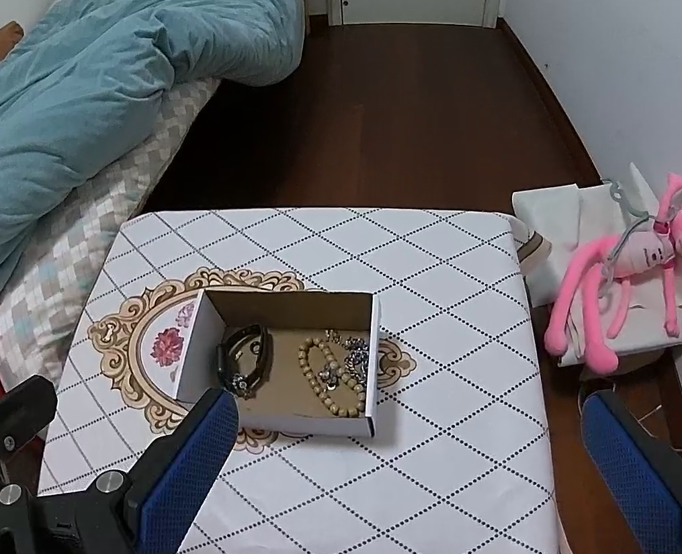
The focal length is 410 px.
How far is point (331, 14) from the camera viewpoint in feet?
6.409

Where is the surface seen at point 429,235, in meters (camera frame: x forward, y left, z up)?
(0.505, -0.109, 0.052)

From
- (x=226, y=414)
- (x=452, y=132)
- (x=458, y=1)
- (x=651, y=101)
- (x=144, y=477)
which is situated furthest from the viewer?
(x=458, y=1)

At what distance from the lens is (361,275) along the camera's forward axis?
480mm

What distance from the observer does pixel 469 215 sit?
20.36 inches

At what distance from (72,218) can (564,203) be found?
0.958 metres

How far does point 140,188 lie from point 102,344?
30.7 cm

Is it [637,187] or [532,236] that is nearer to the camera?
[532,236]

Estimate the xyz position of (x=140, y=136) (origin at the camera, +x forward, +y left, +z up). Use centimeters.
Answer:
(66.1, 37.4, 24.8)

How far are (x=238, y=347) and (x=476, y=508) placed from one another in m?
0.290

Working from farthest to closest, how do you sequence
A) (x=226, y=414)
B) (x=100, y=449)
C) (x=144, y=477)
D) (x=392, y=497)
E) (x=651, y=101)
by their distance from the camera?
(x=651, y=101) → (x=100, y=449) → (x=392, y=497) → (x=226, y=414) → (x=144, y=477)

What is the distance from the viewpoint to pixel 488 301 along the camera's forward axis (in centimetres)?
44.1

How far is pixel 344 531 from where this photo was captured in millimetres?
322

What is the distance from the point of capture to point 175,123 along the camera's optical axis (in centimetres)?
76.8

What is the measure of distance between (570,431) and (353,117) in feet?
4.009

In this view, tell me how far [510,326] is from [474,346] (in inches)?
1.93

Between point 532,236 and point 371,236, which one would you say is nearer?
point 371,236

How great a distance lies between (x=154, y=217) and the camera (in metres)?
0.578

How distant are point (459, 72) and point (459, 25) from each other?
0.624 meters

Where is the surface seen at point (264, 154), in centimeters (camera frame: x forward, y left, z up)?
(134.1, 26.6, 40.6)

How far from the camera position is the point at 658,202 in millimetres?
691

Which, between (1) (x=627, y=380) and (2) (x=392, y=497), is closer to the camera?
(2) (x=392, y=497)

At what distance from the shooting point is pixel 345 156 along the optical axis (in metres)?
1.294
